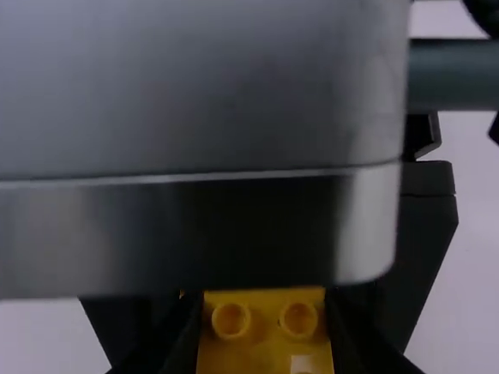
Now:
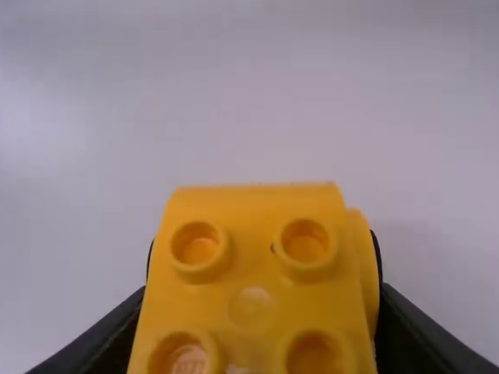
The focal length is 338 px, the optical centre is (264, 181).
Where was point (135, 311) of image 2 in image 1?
on the gripper
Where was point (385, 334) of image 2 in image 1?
on the gripper
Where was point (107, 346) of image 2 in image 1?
on the gripper
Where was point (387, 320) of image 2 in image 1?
on the gripper
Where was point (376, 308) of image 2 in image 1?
on the gripper
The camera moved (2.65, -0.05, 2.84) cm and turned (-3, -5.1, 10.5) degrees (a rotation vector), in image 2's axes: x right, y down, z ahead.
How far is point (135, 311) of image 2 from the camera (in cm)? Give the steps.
In image 1: it moves with the camera, so can't triangulate
Estimated depth ≈ 7.8 cm
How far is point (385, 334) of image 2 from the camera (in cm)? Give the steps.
In image 1: it moves with the camera, so can't triangulate
Estimated depth ≈ 8.4 cm
